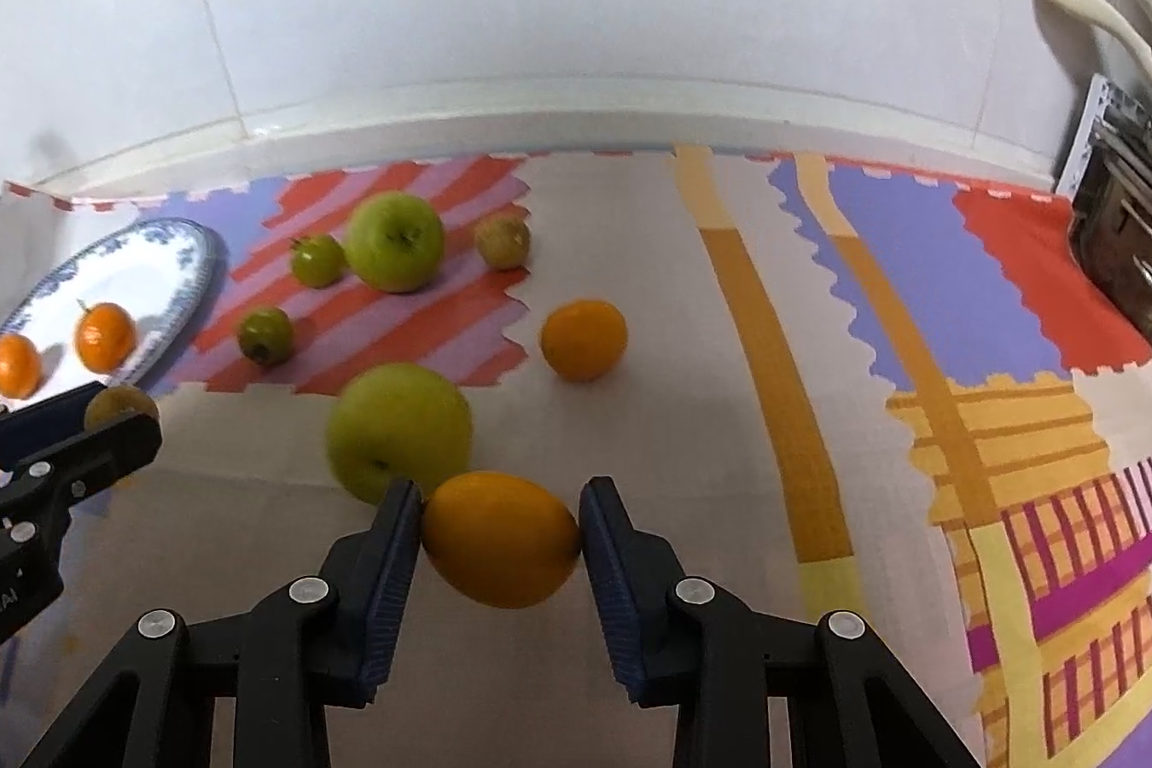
The orange at pixel x=499, y=538 is approximately 35 millimeters in width.
Between the plate at pixel x=153, y=269 and the orange at pixel x=499, y=538, the one more in the foreground is the orange.
